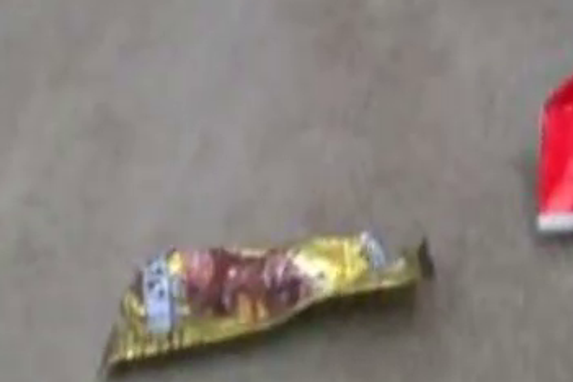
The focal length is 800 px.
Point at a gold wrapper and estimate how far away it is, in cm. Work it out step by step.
Position in the image: (258, 286)
Edges: (117, 316), (425, 242)
Apparent size = √((425 − 117)² + (316 − 242)²) = 317 px
Physical size ≈ 19.7 cm
Distance from the camera = focal length × physical size / apparent size = 800 × 19.7 / 317 = 49.7 cm
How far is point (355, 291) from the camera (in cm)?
48.3
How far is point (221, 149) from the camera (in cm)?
59.7
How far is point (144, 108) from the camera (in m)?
0.647
